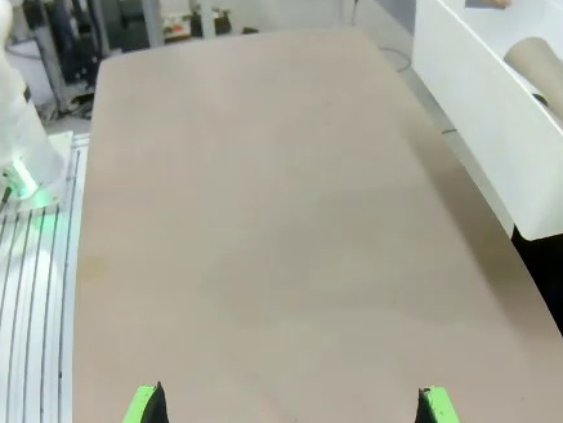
What's the range from the camera to the spot at pixel x=305, y=267 in cm? Round it. Spell it out. -> Fifty-nine centimetres.
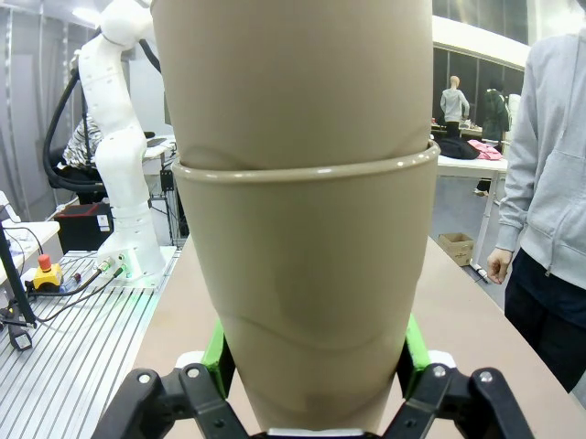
What's the range from the camera to the spot at pixel x=27, y=135 in cm? Round it. Spell it out. -> Two hundred eighty-five centimetres.
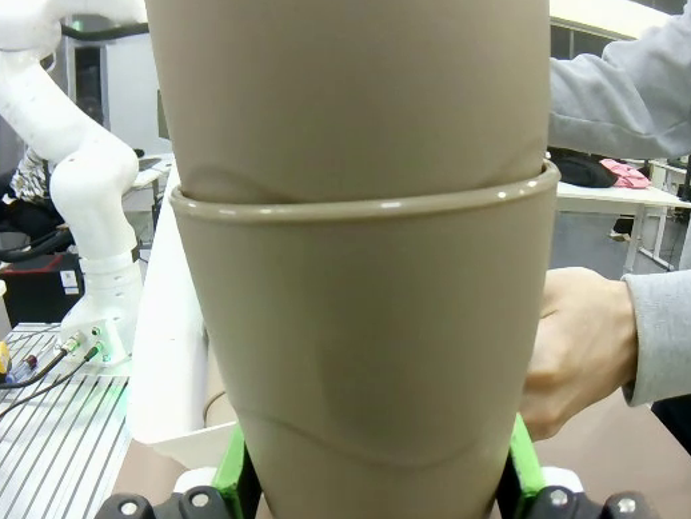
What's the range from the camera to the spot at pixel x=586, y=252 in cm? Round it. Spell it out. -> Three hundred ninety-two centimetres.
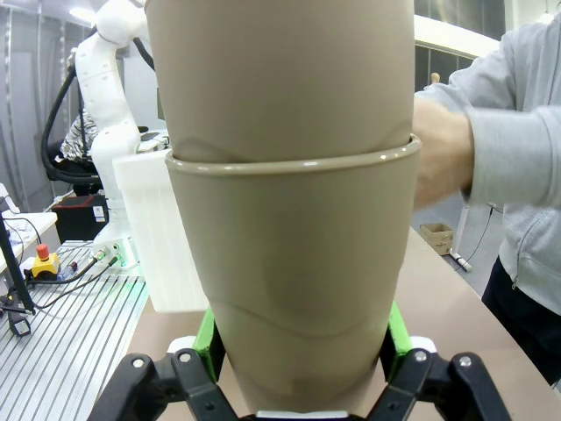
What's the range from the camera to the spot at pixel x=195, y=314 in cm? Round it. Spell it out. -> Forty-nine centimetres.
